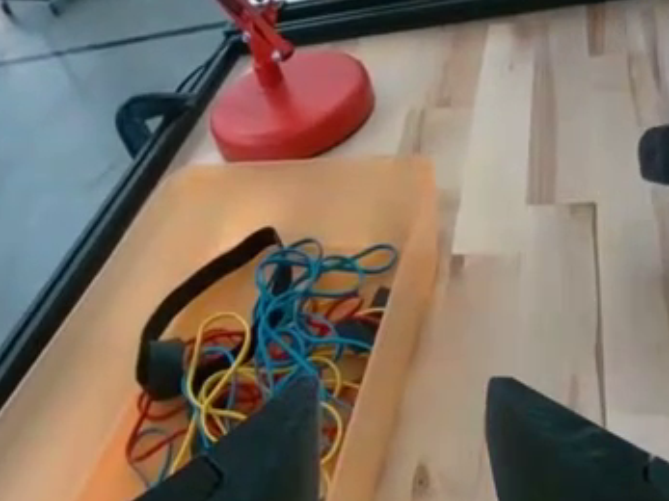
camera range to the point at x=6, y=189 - 251.4 centimeters
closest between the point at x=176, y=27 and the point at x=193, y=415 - The point at x=193, y=415
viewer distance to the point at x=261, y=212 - 43.9 centimeters
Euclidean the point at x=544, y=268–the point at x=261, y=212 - 19.3 centimeters
